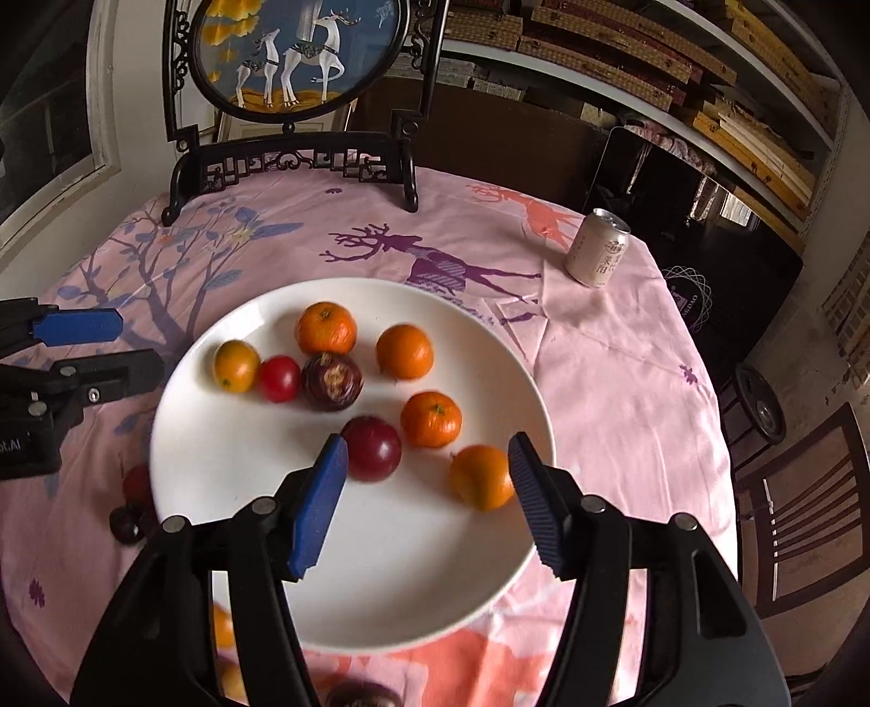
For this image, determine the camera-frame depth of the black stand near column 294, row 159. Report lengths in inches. roughly 16.1 in
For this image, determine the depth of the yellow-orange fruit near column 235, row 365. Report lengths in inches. roughly 7.4 in
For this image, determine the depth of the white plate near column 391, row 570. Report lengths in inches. roughly 6.2 in
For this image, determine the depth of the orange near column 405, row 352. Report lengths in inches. roughly 8.6 in
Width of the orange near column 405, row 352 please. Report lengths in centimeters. roughly 4.0 cm
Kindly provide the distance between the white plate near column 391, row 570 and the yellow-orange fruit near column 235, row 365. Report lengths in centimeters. roughly 15.6 cm
